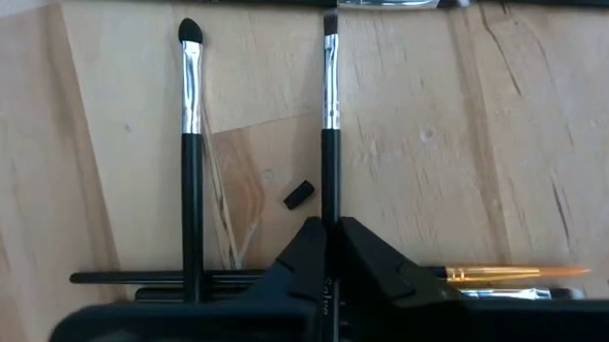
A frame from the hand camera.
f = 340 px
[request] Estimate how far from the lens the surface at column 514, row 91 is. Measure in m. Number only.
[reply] 0.103
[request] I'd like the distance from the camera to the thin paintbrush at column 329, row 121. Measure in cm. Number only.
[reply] 10.4
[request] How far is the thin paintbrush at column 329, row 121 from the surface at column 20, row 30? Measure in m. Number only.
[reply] 0.112
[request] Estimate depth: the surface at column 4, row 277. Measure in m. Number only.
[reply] 0.122
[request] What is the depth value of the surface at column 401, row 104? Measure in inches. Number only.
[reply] 4.2
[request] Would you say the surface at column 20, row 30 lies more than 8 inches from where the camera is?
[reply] No
